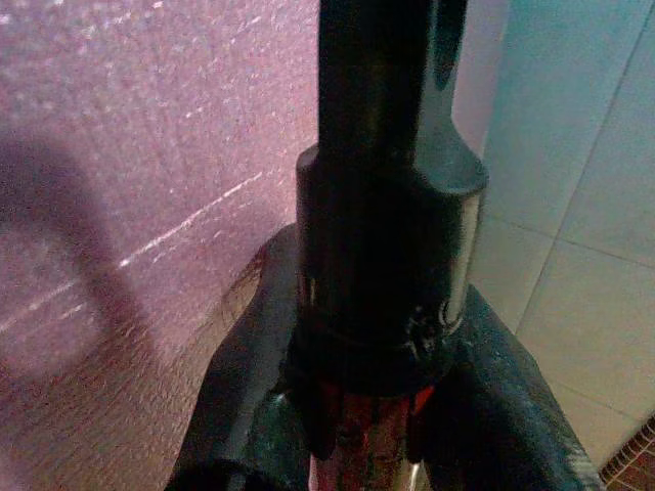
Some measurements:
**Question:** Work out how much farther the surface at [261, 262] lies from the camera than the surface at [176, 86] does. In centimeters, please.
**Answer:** In this image, the surface at [261, 262] is behind the surface at [176, 86] by roughly 3.6cm.

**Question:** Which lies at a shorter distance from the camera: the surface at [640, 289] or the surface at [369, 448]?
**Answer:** Comparing the surface at [640, 289] with the surface at [369, 448], the nearer to the camera is the surface at [369, 448].

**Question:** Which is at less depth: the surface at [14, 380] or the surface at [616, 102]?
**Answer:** Comparing the surface at [14, 380] and the surface at [616, 102], the smaller distance from the camera belongs to the surface at [14, 380].

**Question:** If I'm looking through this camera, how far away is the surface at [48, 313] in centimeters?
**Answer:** The surface at [48, 313] lies at roughly 6.2cm from the camera.

